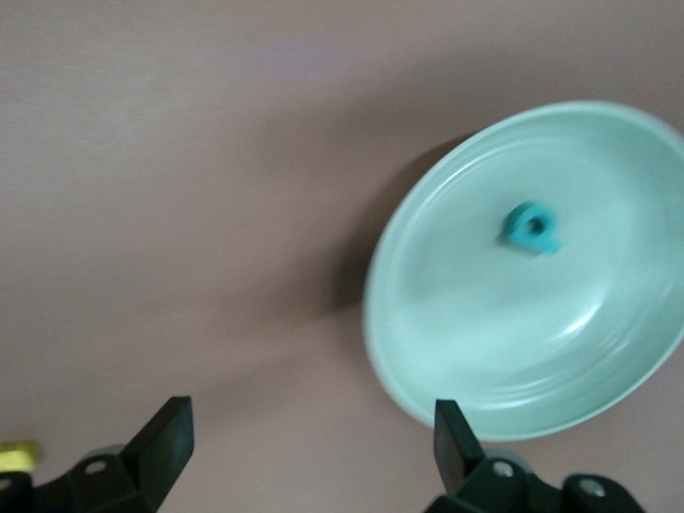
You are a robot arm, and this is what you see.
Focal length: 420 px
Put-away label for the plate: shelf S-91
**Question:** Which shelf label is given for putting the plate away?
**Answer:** The plate's shelf label is S-91.

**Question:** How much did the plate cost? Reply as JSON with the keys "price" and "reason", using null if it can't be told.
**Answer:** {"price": null, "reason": "The photo doesn't show what the plate cost."}

**Question:** Out of the surface at <600, 305> and the surface at <412, 127>, which is closer in?
**Answer:** surface at <412, 127>

**Question:** I'm wondering how far the green plate seen at <460, 353> is from the surface at <412, 127>. (Unit: cm)
**Answer:** 13.7

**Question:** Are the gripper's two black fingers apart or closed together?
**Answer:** The two black fingers are apart.

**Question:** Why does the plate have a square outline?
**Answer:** The plate isn't square; its outline is round.

**Question:** Which object, the surface at <377, 21> or the green plate seen at <460, 353>, has more distance to the camera?
**Answer:** green plate seen at <460, 353>

